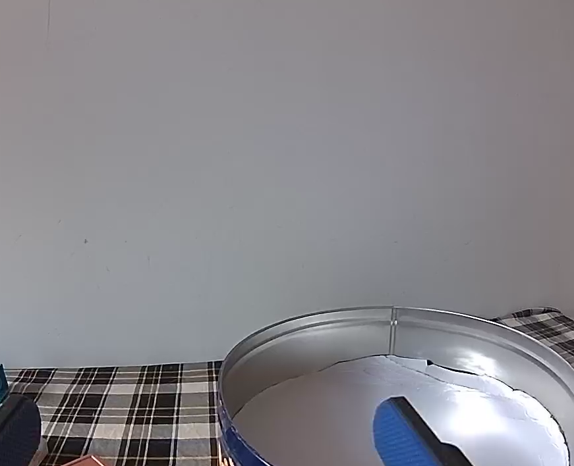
[INFO] the spot at pixel 402,135 to the spot at pixel 138,74 dist (centimeters): 27.8
[INFO] the spot at pixel 528,163 observed depth (centimeters): 47.4
[INFO] line length the spot at pixel 287,207 to the spot at pixel 528,163 (centimeters): 34.7
